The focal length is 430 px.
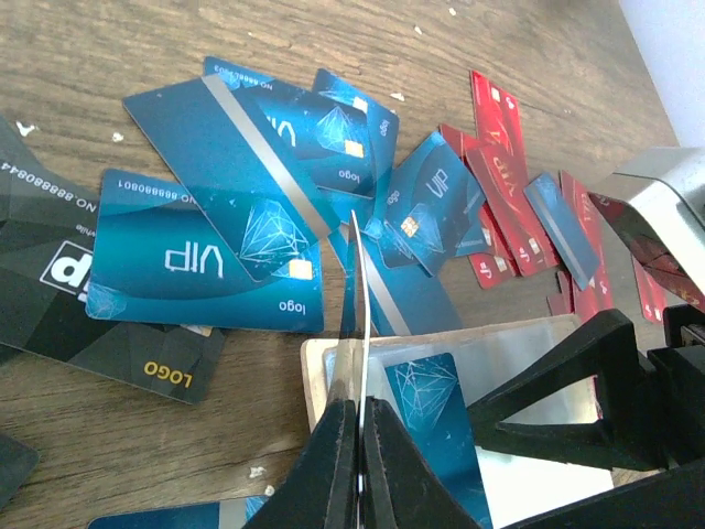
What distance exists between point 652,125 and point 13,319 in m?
0.698

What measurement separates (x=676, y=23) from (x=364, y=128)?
0.726m

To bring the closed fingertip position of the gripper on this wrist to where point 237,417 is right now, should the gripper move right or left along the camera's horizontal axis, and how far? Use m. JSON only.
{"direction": "left", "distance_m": 0.042}

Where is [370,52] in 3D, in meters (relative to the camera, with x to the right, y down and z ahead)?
(0.008, -0.131, 0.260)

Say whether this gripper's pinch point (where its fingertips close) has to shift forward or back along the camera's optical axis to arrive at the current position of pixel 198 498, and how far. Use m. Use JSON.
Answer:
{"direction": "forward", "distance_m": 0.040}

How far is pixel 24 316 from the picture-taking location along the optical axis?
0.400ft

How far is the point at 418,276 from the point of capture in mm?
223

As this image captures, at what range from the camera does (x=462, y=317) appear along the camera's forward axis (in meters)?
0.233

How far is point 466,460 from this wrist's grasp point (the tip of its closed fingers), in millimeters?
97

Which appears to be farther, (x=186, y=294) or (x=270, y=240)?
(x=270, y=240)

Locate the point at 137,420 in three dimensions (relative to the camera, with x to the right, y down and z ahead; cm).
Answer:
(-6.8, 4.7, 13.2)

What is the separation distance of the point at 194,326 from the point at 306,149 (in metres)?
0.099

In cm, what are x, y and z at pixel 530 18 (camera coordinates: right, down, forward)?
(17.7, -25.5, 43.5)

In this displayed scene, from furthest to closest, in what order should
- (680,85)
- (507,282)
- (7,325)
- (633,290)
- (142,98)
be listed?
(680,85) → (633,290) → (507,282) → (142,98) → (7,325)

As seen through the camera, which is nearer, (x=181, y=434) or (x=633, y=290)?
(x=181, y=434)

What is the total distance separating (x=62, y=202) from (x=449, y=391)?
0.156 m

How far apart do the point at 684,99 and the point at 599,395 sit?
0.701m

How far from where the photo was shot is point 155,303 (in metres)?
0.143

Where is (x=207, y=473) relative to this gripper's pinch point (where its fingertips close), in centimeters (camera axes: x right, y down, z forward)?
(-4.9, 3.2, 4.4)

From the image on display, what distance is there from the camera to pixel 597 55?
1.720ft

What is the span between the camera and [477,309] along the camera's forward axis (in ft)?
0.796

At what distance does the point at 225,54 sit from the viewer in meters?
0.196

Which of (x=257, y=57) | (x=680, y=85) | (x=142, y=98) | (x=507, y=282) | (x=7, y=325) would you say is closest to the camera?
(x=7, y=325)

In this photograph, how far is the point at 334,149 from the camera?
213mm

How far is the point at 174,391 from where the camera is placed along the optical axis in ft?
0.453

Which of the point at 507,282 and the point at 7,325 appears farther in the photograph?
the point at 507,282

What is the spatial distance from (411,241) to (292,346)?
3.50 inches
